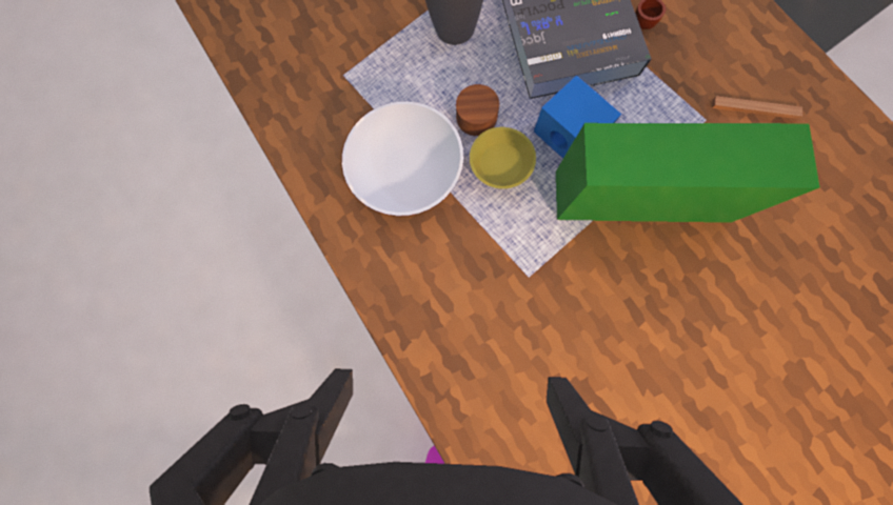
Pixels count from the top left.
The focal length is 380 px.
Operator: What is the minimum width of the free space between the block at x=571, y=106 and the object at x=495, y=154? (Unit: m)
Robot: 0.021 m.
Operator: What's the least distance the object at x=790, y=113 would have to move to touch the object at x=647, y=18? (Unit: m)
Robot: 0.127 m.
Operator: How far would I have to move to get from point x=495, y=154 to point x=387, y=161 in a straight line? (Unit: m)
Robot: 0.141 m.
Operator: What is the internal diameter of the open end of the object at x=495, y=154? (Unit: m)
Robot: 0.075 m.
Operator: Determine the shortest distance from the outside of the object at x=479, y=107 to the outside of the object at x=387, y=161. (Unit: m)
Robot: 0.018 m.
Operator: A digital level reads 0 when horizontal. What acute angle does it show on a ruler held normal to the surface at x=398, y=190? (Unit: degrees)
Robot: 88°.
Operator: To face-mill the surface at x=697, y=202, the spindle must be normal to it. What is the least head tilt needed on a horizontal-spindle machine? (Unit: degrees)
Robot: 0°.
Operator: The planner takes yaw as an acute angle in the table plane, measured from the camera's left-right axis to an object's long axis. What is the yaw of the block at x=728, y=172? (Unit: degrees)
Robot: 2°.
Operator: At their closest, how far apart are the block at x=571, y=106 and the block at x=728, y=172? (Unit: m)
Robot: 0.005 m.
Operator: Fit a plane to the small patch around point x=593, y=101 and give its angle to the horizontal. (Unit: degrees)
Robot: 0°.
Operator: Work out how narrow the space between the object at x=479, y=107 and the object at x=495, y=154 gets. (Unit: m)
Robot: 0.006 m.
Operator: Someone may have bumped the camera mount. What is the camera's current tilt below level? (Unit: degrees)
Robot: 79°.
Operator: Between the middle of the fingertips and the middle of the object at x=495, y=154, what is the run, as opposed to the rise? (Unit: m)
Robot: 0.232 m.
